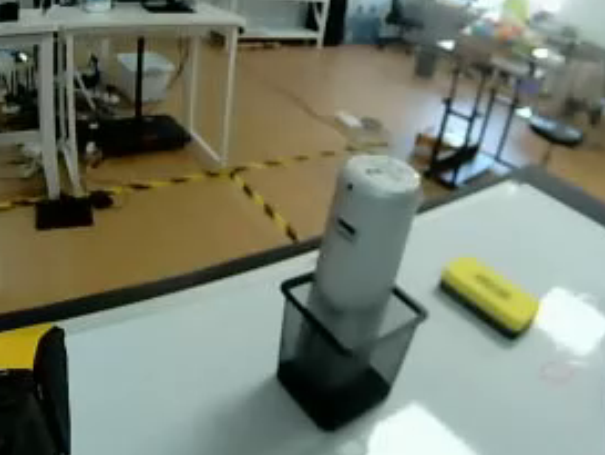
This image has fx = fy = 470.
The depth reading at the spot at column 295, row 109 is 3.16 m.
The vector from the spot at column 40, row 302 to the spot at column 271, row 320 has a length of 1.26 m.
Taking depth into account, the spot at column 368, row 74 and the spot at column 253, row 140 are 2.07 m apart.
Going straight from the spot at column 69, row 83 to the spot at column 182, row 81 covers 1.77 m.
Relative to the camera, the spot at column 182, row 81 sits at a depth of 3.26 m.
